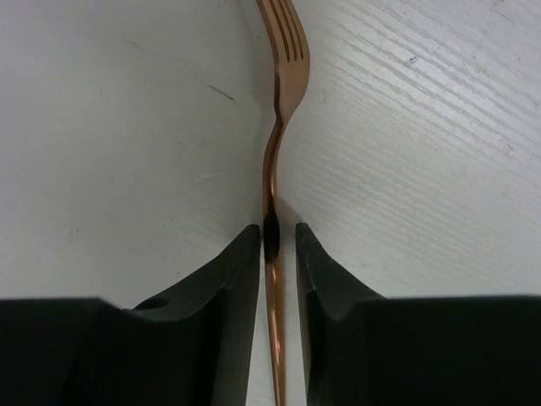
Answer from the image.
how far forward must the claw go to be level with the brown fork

36mm.

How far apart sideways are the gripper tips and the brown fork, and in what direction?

3mm to the right.

